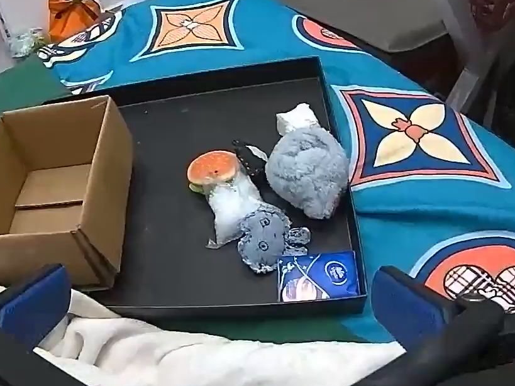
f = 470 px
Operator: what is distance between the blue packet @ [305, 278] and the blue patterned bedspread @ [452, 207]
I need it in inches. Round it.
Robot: 7 inches.
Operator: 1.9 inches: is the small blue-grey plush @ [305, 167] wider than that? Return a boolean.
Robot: True
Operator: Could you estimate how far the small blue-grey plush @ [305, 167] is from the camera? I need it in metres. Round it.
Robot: 0.44 metres.
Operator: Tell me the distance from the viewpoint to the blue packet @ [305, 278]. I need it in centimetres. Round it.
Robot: 40 centimetres.
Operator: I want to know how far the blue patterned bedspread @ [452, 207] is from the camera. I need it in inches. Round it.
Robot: 17 inches.
